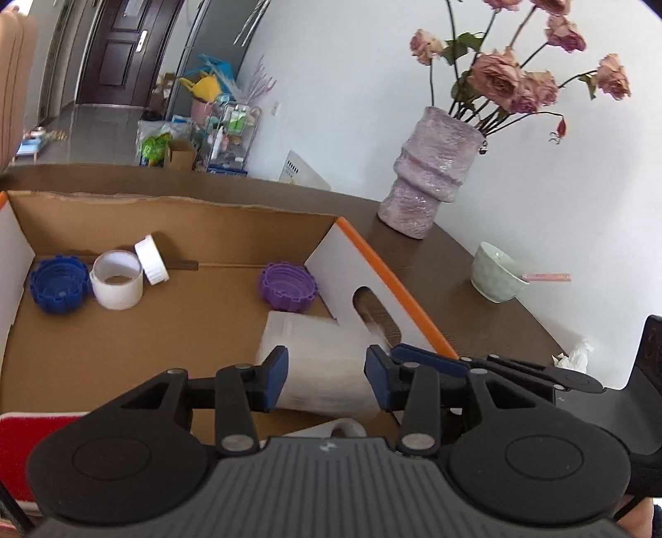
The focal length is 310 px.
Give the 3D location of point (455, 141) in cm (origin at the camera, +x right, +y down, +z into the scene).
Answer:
(21.2, -22.7, 45.3)

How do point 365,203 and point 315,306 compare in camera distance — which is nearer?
point 315,306

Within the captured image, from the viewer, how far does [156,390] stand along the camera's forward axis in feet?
0.266

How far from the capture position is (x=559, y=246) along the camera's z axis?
0.493m

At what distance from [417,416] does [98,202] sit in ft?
0.826

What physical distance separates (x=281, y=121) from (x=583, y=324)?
158.8 centimetres

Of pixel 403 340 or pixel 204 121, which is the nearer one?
pixel 403 340

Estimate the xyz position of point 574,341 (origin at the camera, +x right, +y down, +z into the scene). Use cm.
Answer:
(48.5, 12.8, 46.0)

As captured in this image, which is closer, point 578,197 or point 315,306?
point 315,306

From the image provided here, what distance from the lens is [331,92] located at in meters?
1.160

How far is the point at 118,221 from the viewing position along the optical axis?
0.205 meters

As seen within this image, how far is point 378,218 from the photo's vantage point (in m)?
0.587

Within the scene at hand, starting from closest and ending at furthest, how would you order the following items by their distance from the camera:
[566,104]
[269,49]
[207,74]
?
[566,104] < [269,49] < [207,74]

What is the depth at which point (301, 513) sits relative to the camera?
0.130 ft

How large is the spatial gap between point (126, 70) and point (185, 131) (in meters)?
2.325

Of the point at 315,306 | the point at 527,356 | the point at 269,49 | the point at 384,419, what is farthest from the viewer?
the point at 269,49

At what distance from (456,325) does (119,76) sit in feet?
15.377

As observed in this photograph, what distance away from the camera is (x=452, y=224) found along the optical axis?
71.3cm

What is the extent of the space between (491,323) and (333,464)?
452 mm

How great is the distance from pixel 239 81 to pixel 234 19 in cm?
62.9

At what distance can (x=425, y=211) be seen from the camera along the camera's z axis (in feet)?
1.773

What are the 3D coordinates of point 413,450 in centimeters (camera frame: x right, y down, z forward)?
(1.8, 3.7, 5.7)

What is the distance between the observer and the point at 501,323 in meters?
0.446
